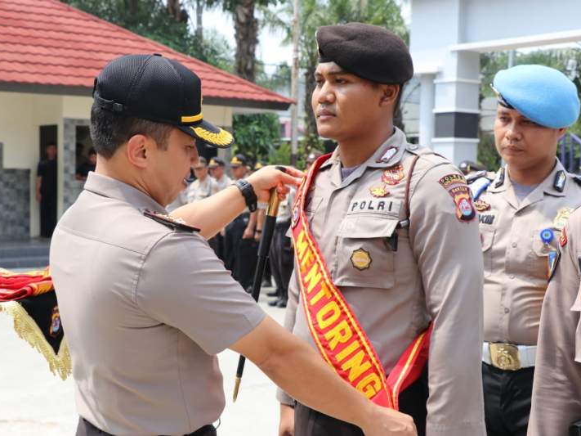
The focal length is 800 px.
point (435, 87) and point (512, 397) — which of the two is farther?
point (435, 87)

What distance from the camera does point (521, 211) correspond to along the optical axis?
282cm

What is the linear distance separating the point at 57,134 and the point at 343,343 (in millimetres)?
11299

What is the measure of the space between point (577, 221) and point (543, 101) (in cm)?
73

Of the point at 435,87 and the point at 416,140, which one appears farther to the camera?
the point at 416,140

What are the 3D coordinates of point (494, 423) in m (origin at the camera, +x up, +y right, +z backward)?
(-0.70, 0.70, -2.72)

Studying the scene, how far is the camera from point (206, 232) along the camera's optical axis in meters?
2.57

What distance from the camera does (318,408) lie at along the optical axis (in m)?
1.83

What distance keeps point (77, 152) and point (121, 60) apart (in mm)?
11681

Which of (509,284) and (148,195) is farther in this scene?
(509,284)

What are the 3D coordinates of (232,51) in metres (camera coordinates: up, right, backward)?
(5.16, -1.80, -24.61)

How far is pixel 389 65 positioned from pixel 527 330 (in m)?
1.04

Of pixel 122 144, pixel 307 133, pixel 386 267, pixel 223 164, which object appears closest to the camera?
pixel 122 144

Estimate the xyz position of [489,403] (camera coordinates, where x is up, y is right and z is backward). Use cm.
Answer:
(-63, 67, -270)

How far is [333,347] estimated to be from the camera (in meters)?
2.21

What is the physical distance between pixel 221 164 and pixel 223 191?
7.99 meters

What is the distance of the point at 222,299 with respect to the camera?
1694mm

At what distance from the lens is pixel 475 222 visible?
216 cm

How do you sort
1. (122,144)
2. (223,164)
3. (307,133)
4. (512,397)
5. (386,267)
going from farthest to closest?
(307,133) → (223,164) → (512,397) → (386,267) → (122,144)

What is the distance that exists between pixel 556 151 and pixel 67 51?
11100 millimetres

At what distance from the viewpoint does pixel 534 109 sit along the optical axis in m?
2.75

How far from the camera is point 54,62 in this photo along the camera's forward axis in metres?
12.2

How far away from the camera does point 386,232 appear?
2.16 m
